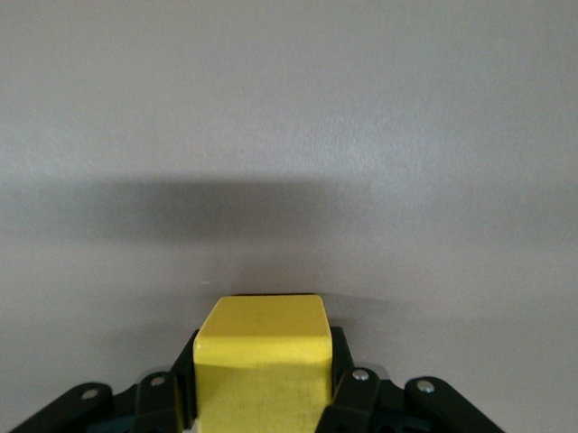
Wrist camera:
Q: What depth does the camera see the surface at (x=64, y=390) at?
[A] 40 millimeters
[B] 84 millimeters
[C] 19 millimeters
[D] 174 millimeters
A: D
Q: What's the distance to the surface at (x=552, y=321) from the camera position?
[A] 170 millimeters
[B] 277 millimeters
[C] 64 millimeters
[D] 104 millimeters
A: A
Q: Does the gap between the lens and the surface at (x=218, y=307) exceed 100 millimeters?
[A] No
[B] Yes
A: B
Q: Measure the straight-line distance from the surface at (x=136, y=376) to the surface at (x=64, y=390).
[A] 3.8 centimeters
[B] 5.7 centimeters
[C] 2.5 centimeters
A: A
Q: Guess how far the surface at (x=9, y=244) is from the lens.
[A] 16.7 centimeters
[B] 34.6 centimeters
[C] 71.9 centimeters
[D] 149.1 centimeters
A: A
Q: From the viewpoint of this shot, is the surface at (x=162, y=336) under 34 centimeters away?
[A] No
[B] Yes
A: B
